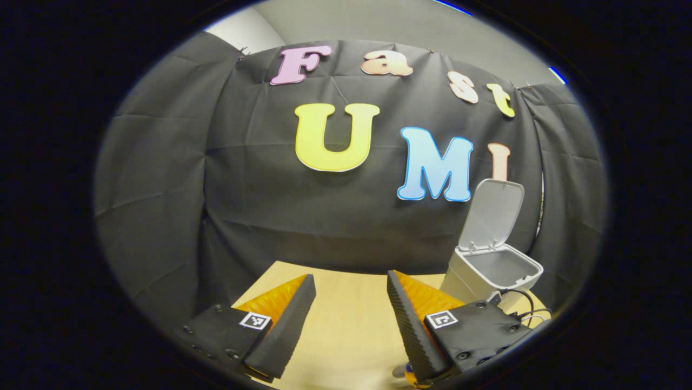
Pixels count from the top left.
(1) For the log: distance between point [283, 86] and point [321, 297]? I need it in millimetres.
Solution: ~1024 mm.
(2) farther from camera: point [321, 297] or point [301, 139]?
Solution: Point [301, 139].
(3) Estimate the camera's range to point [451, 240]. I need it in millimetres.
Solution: ~711 mm.
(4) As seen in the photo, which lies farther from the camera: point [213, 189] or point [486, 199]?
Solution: Point [213, 189].
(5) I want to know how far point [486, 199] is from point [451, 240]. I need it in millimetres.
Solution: ~493 mm.
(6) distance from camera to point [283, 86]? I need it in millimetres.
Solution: ~609 mm.
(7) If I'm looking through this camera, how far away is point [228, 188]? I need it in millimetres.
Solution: ~692 mm.
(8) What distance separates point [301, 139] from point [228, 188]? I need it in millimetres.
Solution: ~444 mm.
